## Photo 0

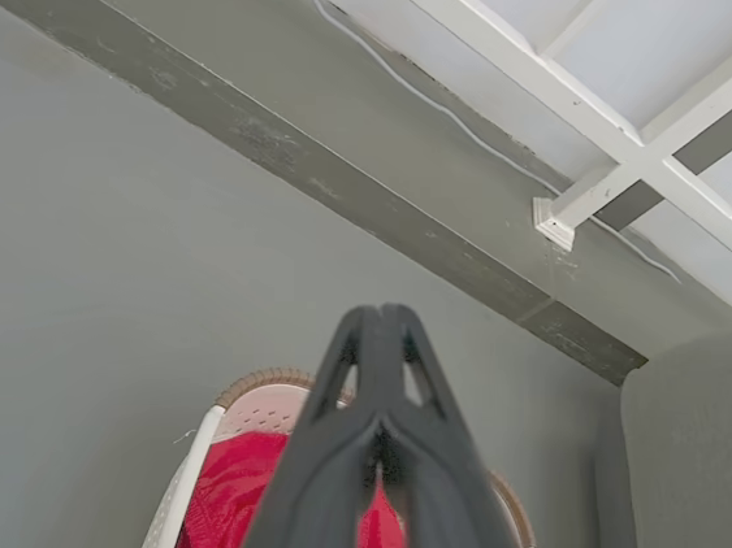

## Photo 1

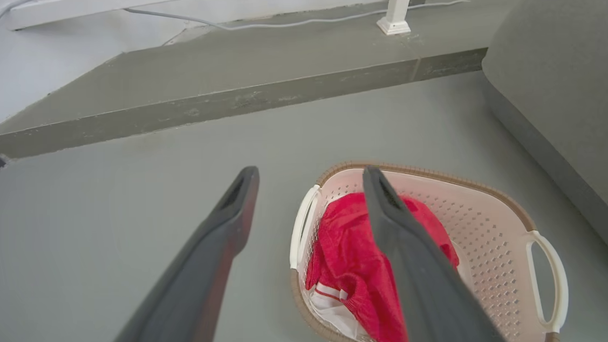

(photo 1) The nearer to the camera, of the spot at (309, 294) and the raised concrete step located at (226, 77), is the spot at (309, 294).
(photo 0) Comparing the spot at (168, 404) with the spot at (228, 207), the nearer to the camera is the spot at (168, 404).
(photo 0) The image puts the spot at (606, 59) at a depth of 834 millimetres.
